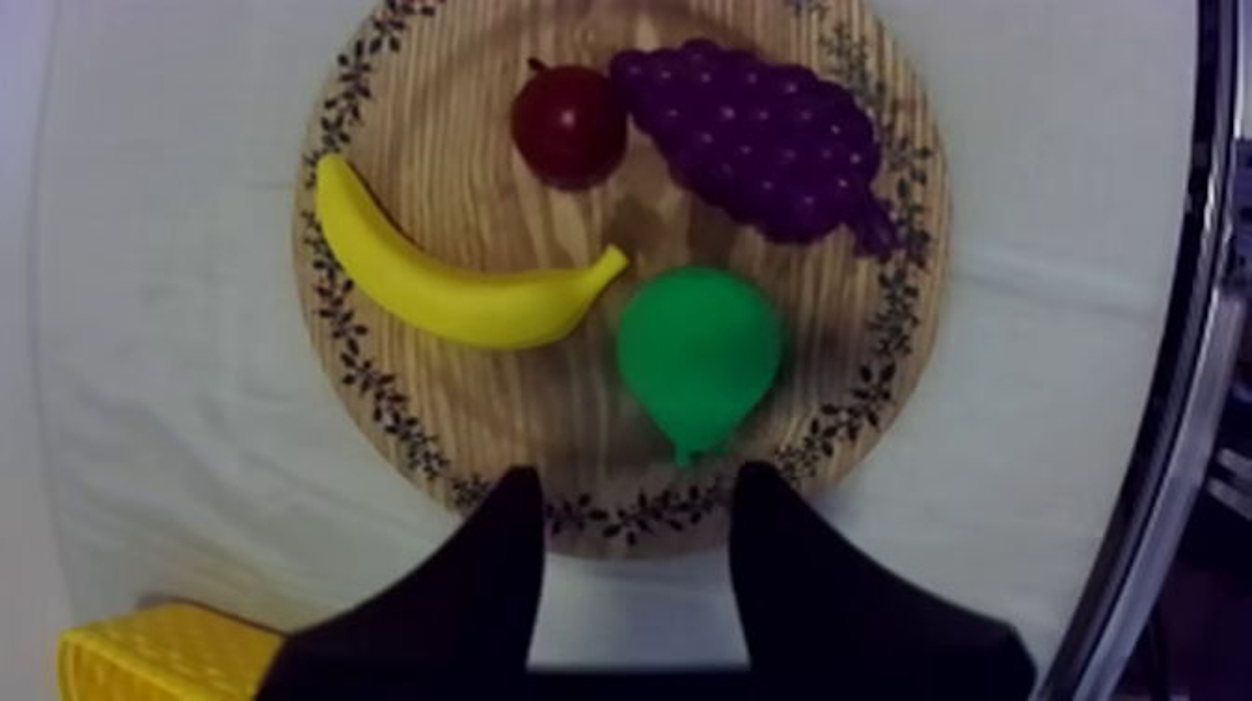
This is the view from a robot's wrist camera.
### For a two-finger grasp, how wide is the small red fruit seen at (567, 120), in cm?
5.0 cm, roughly.

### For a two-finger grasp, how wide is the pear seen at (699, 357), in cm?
7.0 cm, roughly.

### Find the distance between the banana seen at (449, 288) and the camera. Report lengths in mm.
Roughly 322 mm.

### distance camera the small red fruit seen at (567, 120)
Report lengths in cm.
Roughly 29.5 cm from the viewpoint.

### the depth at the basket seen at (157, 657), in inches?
I'd say 13.3 in.

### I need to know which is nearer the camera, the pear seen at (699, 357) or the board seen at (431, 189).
The nearer one is the pear.

